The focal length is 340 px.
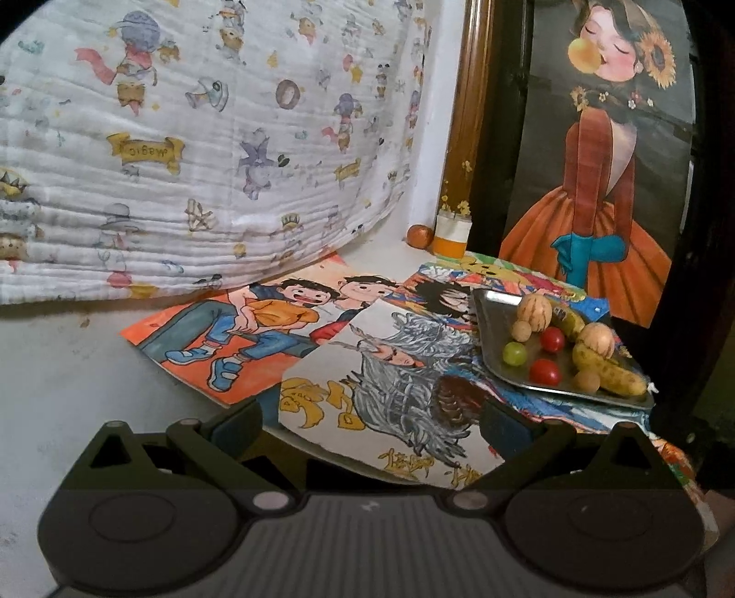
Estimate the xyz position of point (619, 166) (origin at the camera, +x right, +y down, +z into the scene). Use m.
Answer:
(0.780, -0.476, 0.775)

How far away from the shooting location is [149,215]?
9.10 inches

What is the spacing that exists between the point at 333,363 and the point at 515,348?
0.186 meters

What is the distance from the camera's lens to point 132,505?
0.047m

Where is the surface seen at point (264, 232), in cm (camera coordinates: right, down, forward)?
(-11.6, -9.5, 35.2)

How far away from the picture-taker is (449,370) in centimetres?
29.9

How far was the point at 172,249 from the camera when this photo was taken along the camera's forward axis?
0.265m

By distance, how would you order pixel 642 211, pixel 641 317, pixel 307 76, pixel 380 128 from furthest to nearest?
pixel 641 317
pixel 642 211
pixel 380 128
pixel 307 76

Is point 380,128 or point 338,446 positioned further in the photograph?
point 380,128

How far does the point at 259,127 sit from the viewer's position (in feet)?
0.970

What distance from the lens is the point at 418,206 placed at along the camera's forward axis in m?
0.875

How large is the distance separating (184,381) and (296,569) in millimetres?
221

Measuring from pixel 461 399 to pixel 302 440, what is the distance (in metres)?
0.125

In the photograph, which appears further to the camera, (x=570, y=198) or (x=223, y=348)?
(x=570, y=198)

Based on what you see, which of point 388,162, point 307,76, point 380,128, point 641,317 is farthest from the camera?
point 641,317

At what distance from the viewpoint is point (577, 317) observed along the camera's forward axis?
42.3 centimetres

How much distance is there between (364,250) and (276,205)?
1.104 ft

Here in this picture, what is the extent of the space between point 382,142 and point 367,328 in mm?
409

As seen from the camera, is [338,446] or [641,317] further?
[641,317]

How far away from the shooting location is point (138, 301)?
0.268 m

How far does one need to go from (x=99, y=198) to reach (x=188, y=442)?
226 mm

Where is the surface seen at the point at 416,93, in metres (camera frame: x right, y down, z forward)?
(0.097, -0.479, 0.607)

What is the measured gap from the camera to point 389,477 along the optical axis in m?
0.171
